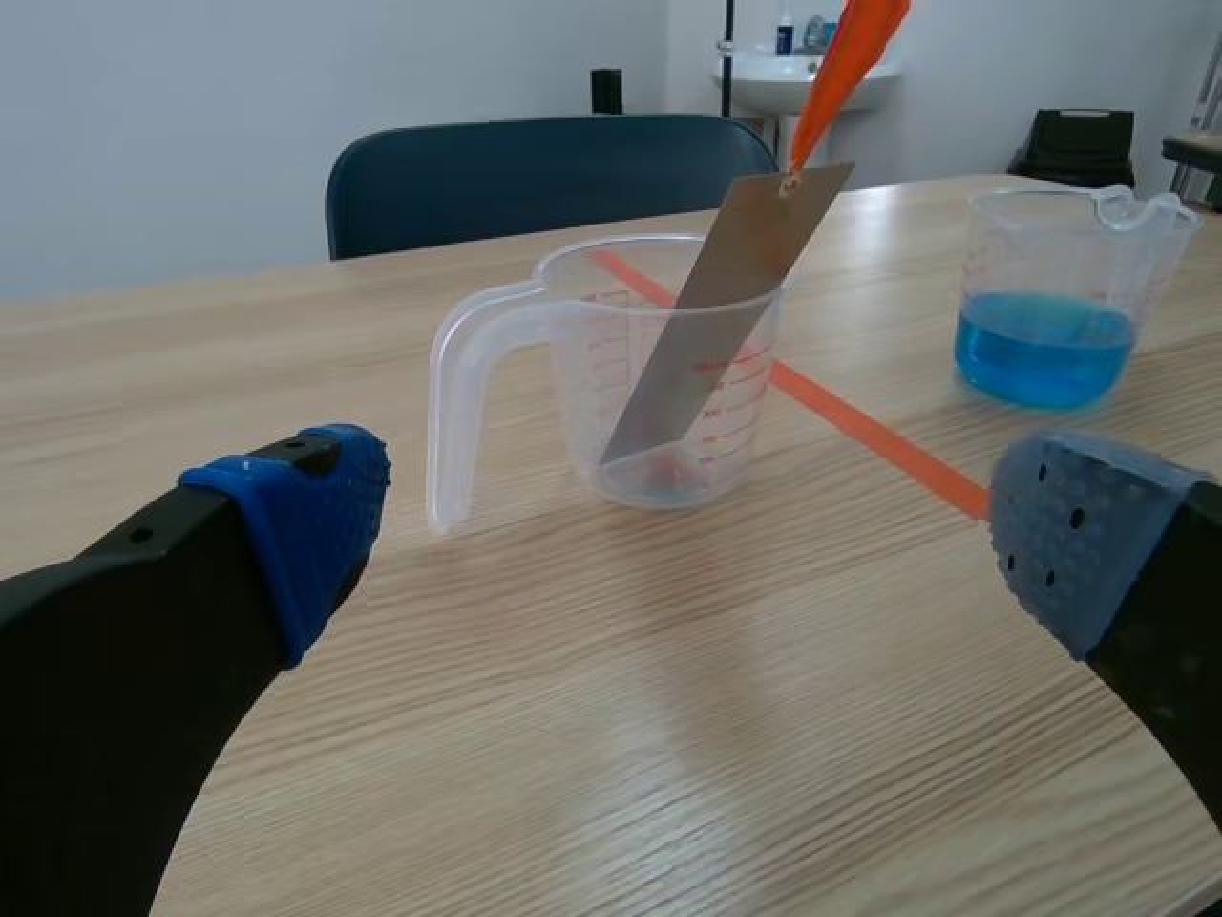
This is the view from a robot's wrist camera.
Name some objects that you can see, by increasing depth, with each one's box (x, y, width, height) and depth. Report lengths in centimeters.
- metal scraper: [601, 164, 252, 300], 22.3 cm
- clear plastic measuring cup: [428, 235, 353, 296], 25.6 cm
- orange tape strip: [592, 250, 397, 270], 30.0 cm
- clear plastic measuring cup: [955, 185, 246, 222], 33.0 cm
- dark blue chair: [327, 115, 450, 145], 68.1 cm
- white sink: [712, 52, 187, 65], 212.7 cm
- black chair: [1008, 109, 128, 78], 219.6 cm

